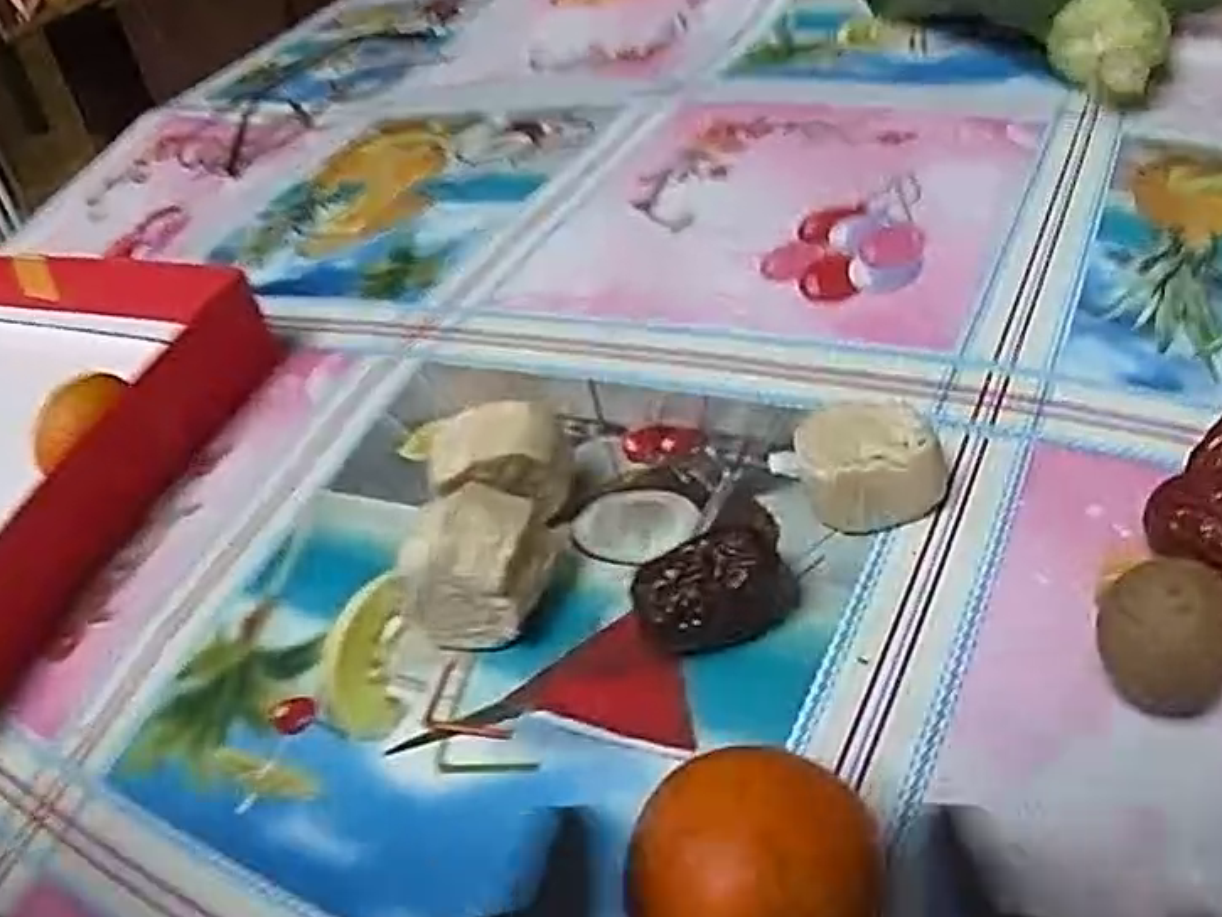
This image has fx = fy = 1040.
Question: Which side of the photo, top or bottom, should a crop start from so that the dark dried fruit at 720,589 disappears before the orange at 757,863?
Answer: top

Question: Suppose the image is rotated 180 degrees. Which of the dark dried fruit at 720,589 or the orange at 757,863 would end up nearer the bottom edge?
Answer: the dark dried fruit

